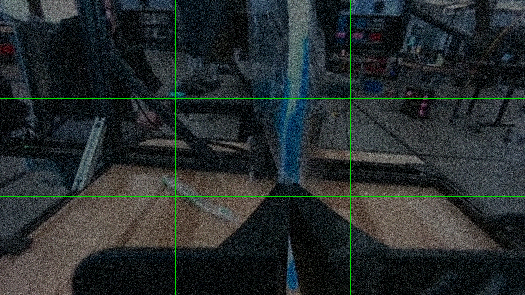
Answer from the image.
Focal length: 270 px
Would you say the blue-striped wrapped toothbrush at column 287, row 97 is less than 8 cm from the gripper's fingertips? yes
